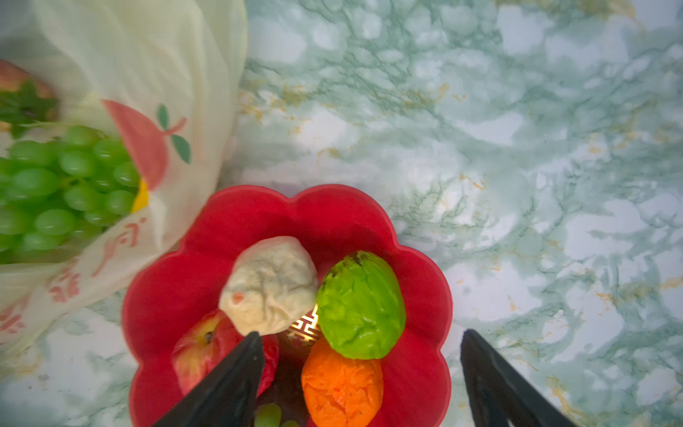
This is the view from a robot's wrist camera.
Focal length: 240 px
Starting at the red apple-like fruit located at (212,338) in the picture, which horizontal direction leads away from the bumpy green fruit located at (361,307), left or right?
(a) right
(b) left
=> (b) left
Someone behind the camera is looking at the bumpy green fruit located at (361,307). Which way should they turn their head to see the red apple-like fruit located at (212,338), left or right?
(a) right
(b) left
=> (b) left
